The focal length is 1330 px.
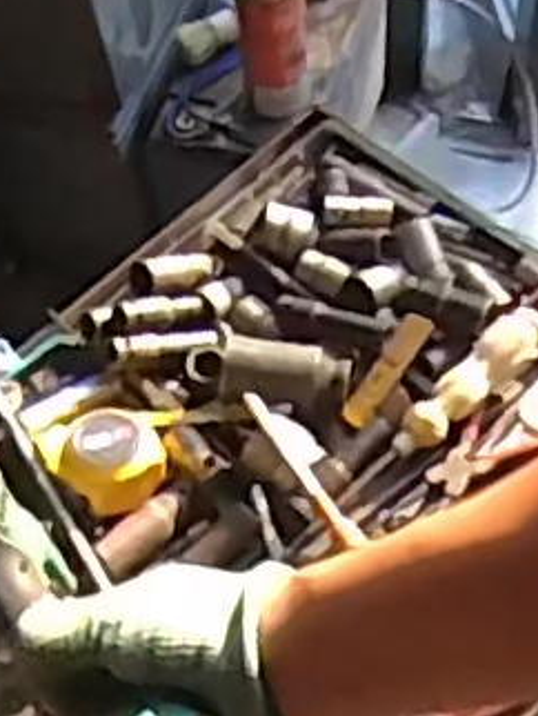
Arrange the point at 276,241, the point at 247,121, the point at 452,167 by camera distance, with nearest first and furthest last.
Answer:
1. the point at 276,241
2. the point at 247,121
3. the point at 452,167

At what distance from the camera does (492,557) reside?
444 mm

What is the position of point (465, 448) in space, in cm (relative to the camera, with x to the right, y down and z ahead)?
(11.8, 5.4, 80.7)

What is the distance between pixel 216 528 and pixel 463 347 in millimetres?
198

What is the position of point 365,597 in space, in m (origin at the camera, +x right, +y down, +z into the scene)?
(0.033, 0.082, 0.466)

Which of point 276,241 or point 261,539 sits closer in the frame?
point 261,539

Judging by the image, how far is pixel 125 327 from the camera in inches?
33.71

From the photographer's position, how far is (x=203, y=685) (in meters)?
0.487

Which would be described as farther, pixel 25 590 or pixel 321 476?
pixel 321 476

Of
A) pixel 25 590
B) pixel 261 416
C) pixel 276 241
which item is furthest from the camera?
pixel 276 241

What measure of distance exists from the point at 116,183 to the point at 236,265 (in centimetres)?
53.0

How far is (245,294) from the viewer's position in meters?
0.885

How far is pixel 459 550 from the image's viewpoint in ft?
1.472

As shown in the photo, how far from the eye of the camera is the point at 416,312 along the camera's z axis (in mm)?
844

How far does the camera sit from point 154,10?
4.315 feet

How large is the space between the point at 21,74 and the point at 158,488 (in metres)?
0.621

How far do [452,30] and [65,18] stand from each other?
2.874ft

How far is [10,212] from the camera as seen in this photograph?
4.750ft

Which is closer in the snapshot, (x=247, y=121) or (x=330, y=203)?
(x=330, y=203)

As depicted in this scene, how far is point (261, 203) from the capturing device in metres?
0.922

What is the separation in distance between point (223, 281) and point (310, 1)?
0.614m

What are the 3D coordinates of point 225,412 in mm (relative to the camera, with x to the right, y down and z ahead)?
(-27, 33, 820)

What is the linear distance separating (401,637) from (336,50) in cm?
100.7
